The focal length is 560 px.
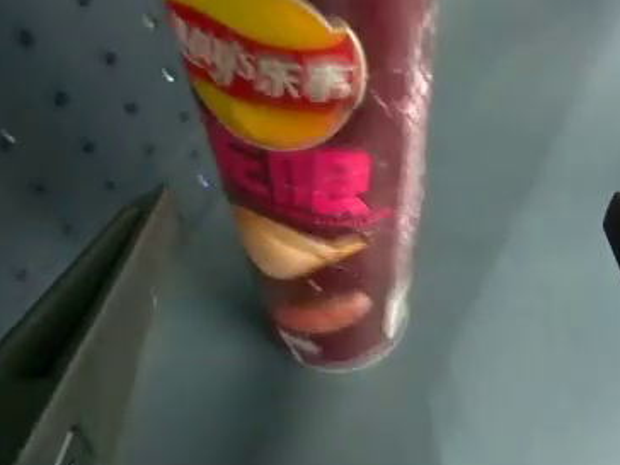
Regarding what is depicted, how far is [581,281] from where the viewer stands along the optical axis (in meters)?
0.248

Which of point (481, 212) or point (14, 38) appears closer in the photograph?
point (14, 38)

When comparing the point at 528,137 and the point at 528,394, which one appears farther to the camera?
the point at 528,137

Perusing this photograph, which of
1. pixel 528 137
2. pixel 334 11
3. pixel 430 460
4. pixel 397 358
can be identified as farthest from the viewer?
pixel 528 137

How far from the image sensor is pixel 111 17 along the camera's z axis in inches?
8.40

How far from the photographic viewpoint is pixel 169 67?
251mm

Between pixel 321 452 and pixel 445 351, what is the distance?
0.068m

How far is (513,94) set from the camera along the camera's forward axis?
1.100ft

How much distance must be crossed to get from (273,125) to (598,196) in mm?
217

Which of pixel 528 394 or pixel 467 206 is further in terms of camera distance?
pixel 467 206

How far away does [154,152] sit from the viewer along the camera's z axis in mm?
262

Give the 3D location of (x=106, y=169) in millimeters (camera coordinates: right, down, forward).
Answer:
(-86, -26, 241)

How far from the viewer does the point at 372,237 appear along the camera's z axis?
16.8 cm

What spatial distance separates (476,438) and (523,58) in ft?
0.840

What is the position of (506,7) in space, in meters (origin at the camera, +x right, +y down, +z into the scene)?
(0.145, -0.165, 0.397)

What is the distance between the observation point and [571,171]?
29.0 cm

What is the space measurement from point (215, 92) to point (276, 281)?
0.080 m

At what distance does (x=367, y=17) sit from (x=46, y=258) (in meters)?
0.178

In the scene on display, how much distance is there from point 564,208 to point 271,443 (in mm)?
183

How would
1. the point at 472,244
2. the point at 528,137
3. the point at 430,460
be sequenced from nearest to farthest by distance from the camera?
the point at 430,460 → the point at 472,244 → the point at 528,137

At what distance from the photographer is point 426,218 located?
0.928 ft

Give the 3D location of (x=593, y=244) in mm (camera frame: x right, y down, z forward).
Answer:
(138, 6, 259)

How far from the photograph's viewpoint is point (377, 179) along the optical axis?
14.8 centimetres
